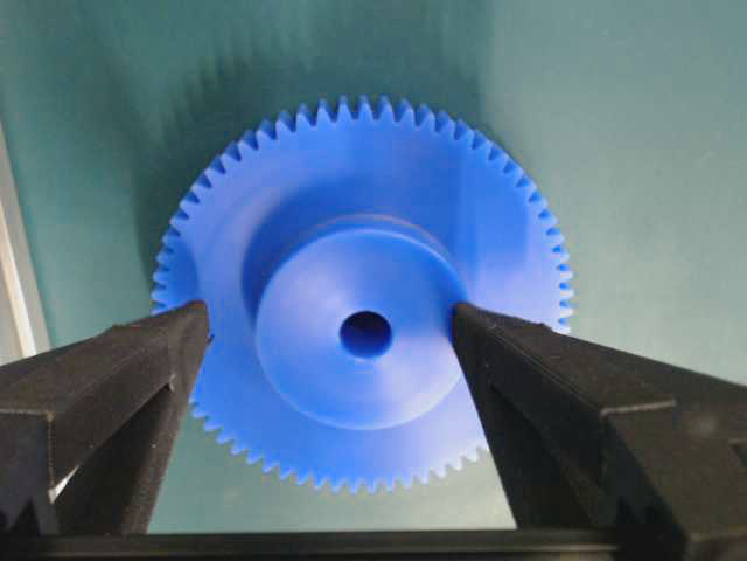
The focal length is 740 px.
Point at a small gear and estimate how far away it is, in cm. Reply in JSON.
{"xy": [330, 240], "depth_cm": 16.3}
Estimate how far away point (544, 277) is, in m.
0.17
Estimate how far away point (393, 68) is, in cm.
18.0
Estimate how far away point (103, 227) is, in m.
0.19
